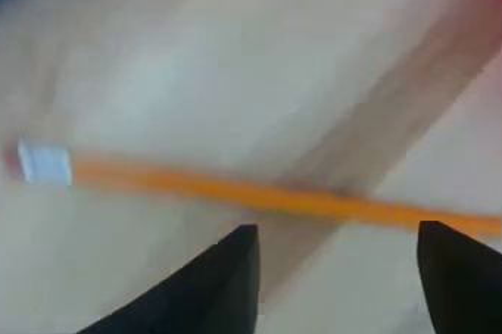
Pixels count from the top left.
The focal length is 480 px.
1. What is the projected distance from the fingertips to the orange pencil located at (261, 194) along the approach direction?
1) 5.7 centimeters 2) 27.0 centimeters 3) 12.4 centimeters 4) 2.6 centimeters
1
